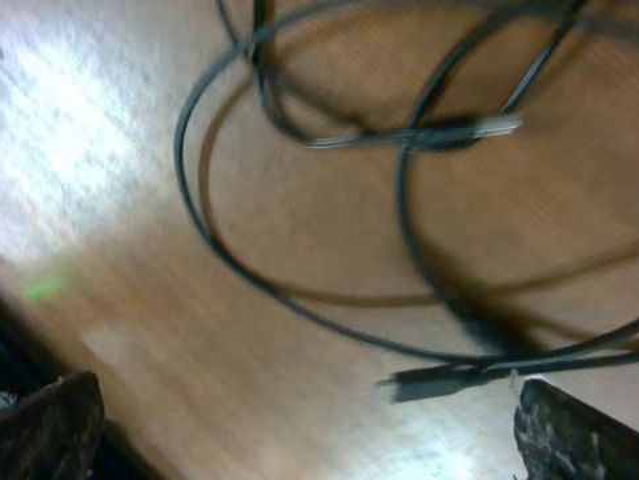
**Question:** what's the real distance pixel column 328, row 115 to pixel column 357, row 123
Tell me briefly.
**Answer:** Somewhere around 12mm.

**Question:** Checking: how far is pixel column 357, row 123 from my camera right now? Tell me briefly.
**Answer:** That's 167mm.

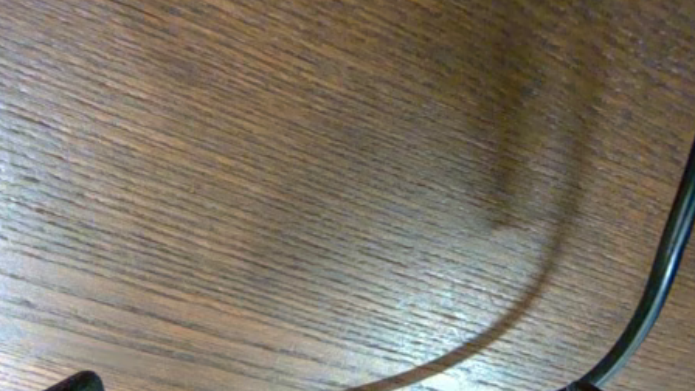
**Question:** what's the real distance pixel column 114, row 16 to pixel column 588, row 186
Tell me briefly.
**Answer:** Somewhere around 99mm.

**Question:** Checking: how far is pixel column 439, row 264 from my camera right now? Tell me briefly.
**Answer:** That's 115mm.

